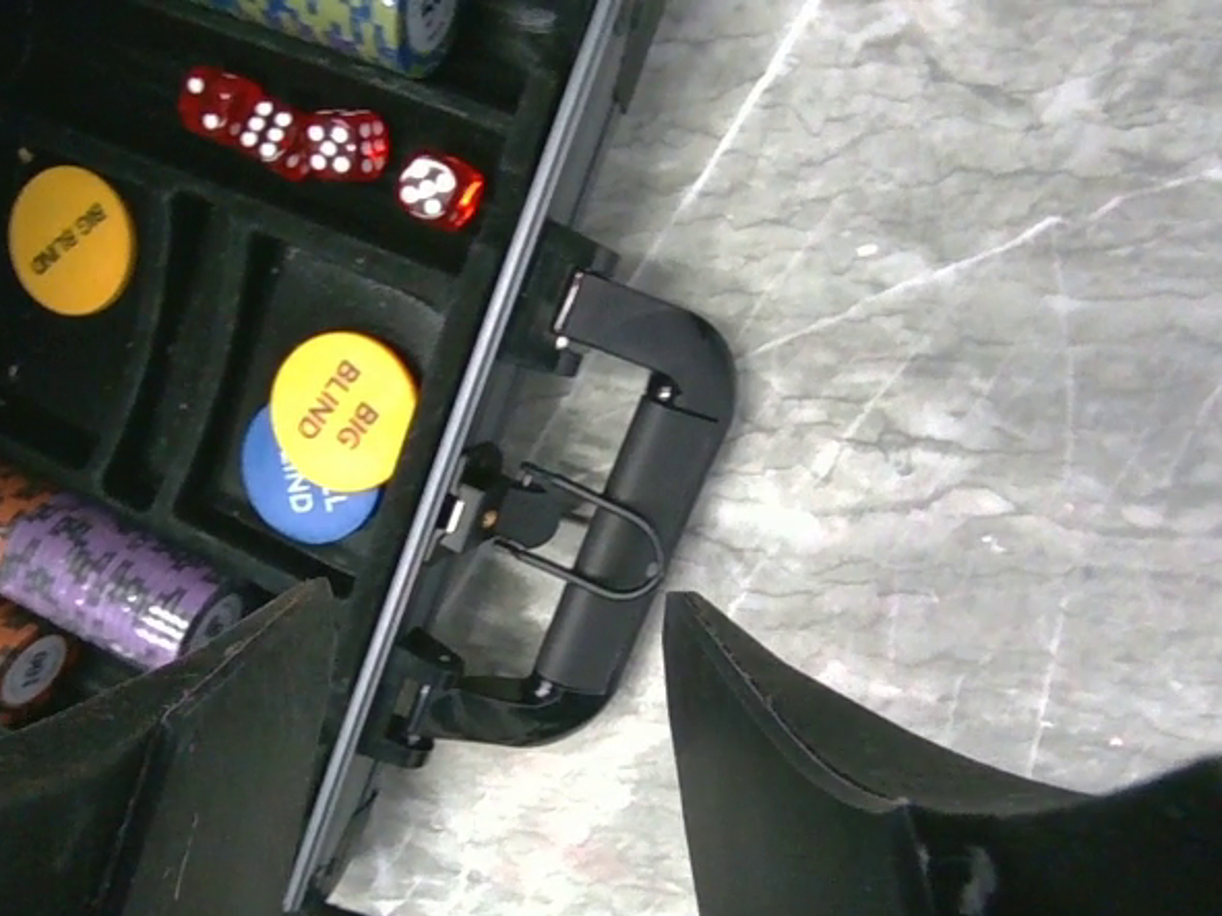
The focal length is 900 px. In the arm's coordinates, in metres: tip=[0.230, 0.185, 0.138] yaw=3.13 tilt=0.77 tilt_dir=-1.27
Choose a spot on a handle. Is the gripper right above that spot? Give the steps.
Handle: at (631, 520)
Spot straight below the gripper: (617, 507)
Gap right in the image ~ 0.004 m
Gap up in the image ~ -0.003 m
Image right, in the arm's axes = (cos(yaw), sin(yaw)) = (cos(3.13), sin(3.13)) = (-1.000, 0.012)
Image up, in the arm's axes = (-sin(yaw), cos(yaw)) = (-0.012, -1.000)
Move = gap right * image right + gap up * image up = 0.004 * (-1.000, 0.012) + (-0.003) * (-0.012, -1.000) = (-0.004, 0.003) m
Goal = tip + move = (0.230, 0.185) + (-0.004, 0.003) = (0.226, 0.188) m
Length of the move = sqrt((-0.004)**2 + 0.003**2) = 0.005 m
Lined up (within 0.02 m)? 0.005 < 0.02, so yes
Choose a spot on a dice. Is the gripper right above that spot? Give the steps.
Dice: at (319, 139)
Spot straight below the gripper: (617, 507)
Gap right in the image ~ -0.084 m
Gap up in the image ~ 0.101 m
Image right, in the arm's axes = (cos(yaw), sin(yaw)) = (cos(3.13), sin(3.13)) = (-1.000, 0.012)
Image up, in the arm's axes = (-sin(yaw), cos(yaw)) = (-0.012, -1.000)
Move = gap right * image right + gap up * image up = -0.084 * (-1.000, 0.012) + 0.101 * (-0.012, -1.000) = (0.083, -0.102) m
Goal = tip + move = (0.230, 0.185) + (0.083, -0.102) = (0.313, 0.083) m
Length of the move = sqrt(0.083**2 + (-0.102)**2) = 0.132 m
Lined up (within 0.02 m)? 0.132 >= 0.02, so no
